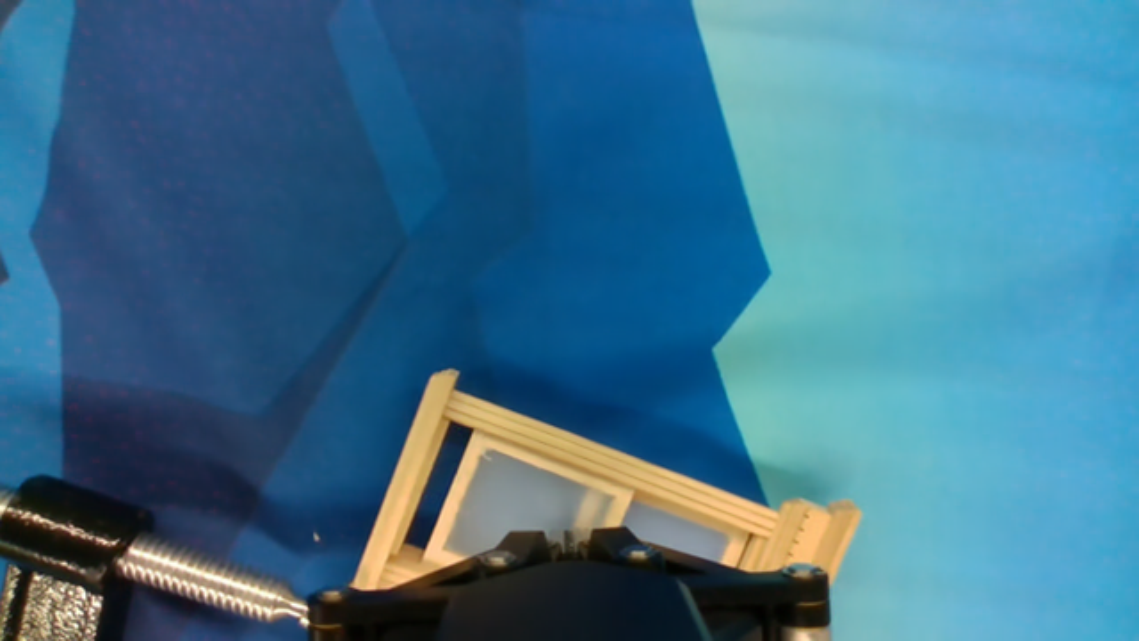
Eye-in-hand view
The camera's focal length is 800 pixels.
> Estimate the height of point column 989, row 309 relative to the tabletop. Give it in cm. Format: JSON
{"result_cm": 0.0}
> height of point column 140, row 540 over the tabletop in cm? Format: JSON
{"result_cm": 2.2}
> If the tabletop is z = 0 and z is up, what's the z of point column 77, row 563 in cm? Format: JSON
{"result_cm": 3.0}
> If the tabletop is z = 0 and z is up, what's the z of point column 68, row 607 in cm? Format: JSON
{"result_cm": 2.6}
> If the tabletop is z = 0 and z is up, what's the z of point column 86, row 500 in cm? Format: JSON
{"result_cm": 2.0}
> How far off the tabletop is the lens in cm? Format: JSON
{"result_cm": 27.2}
